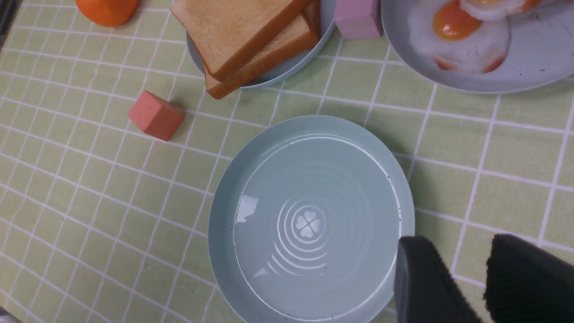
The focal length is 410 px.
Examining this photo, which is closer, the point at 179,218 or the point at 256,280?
the point at 256,280

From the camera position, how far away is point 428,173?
0.318 meters

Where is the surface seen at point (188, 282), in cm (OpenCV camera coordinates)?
(-10.4, 11.0, 39.3)

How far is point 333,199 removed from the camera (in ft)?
1.134

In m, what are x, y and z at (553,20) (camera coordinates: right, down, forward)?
(0.191, -0.110, 0.302)

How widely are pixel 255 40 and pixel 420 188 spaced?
193mm

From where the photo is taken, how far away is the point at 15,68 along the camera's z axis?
63.6cm

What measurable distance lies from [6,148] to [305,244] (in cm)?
50.3

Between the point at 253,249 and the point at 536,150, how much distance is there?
238 mm

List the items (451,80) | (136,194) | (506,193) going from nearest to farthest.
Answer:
1. (506,193)
2. (451,80)
3. (136,194)

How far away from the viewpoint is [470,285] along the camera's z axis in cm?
28.7

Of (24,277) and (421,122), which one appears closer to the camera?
(421,122)

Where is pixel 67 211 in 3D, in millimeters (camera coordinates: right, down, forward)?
(-278, 52, 498)

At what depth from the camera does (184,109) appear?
45.3 cm

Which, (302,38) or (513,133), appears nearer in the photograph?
(513,133)

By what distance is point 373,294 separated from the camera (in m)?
0.310

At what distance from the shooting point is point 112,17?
511mm

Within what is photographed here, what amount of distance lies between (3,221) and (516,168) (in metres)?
0.614

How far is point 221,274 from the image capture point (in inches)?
14.18

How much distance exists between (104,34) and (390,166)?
0.446 metres

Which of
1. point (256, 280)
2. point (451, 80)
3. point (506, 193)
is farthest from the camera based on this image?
point (256, 280)

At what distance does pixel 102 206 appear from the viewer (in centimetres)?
47.3

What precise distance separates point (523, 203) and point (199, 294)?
285 millimetres
